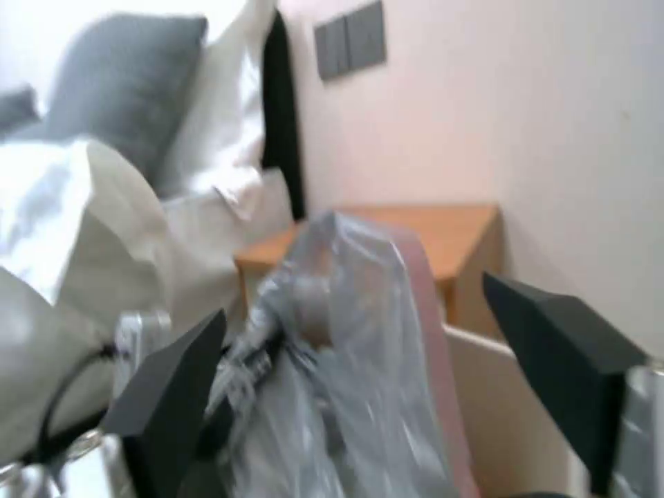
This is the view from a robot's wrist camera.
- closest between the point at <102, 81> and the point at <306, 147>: the point at <102, 81>
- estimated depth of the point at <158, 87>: 66.6 cm
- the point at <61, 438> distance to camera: 43.7 cm
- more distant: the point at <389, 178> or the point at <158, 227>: the point at <389, 178>
